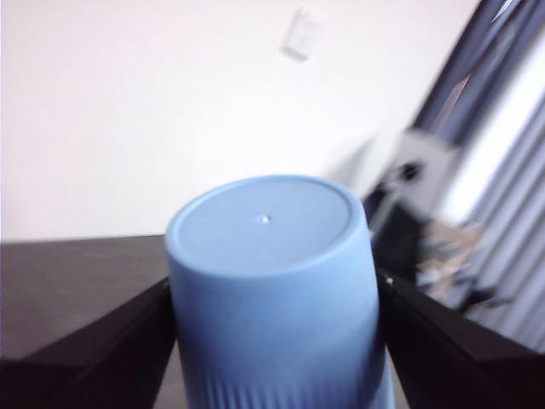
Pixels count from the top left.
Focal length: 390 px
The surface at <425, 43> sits 110.5 cm from the camera.
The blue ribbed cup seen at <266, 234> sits 9.9 cm from the camera.
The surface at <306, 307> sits 8.9 cm from the camera.
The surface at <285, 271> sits 8.7 cm from the camera.
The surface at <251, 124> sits 83.9 cm from the camera.
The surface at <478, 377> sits 7.6 cm from the camera.
